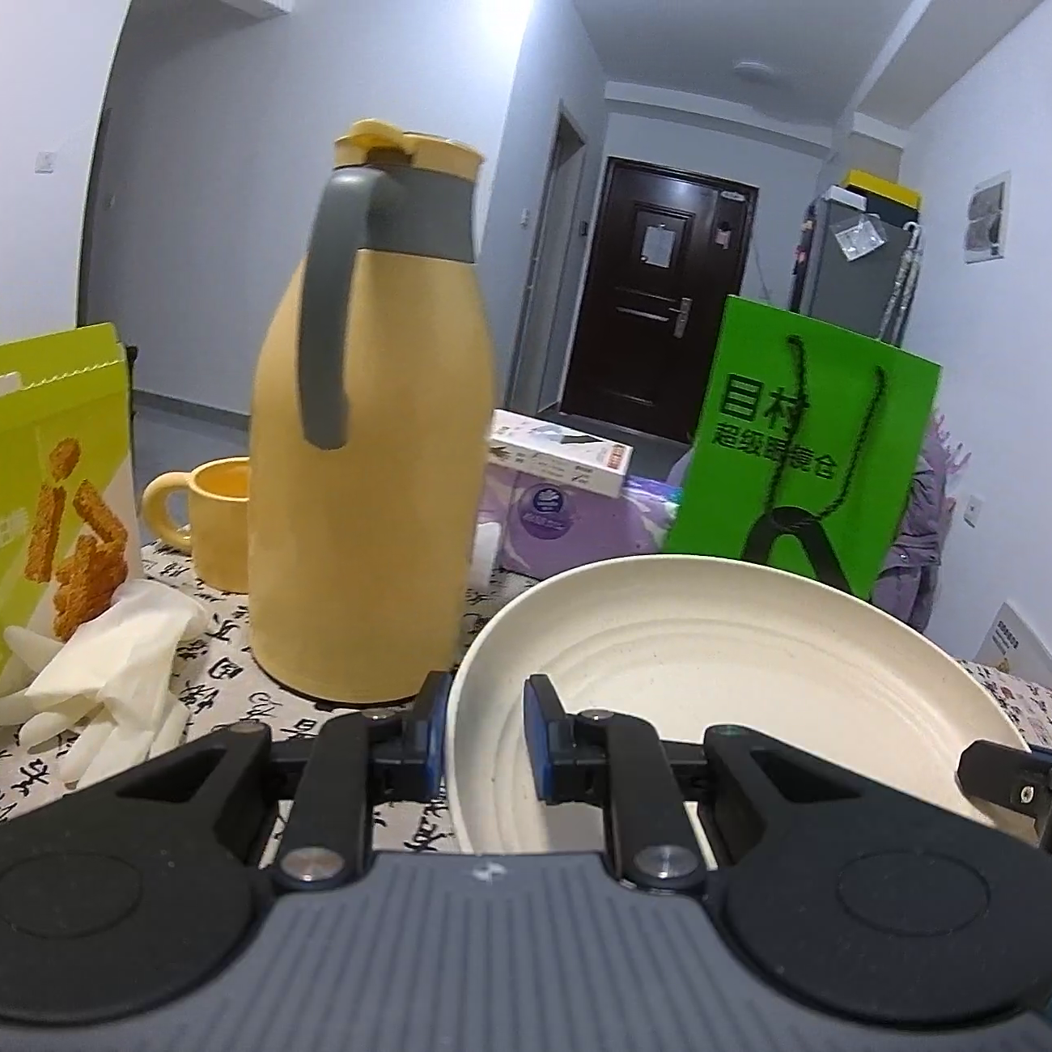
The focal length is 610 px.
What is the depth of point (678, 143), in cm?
373.0
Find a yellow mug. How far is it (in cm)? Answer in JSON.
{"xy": [213, 535], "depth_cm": 40.6}
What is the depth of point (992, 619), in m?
1.20
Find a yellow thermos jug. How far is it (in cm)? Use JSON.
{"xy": [375, 371], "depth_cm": 26.4}
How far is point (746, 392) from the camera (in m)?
0.39
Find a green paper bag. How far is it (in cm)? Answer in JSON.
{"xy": [816, 414], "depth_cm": 37.8}
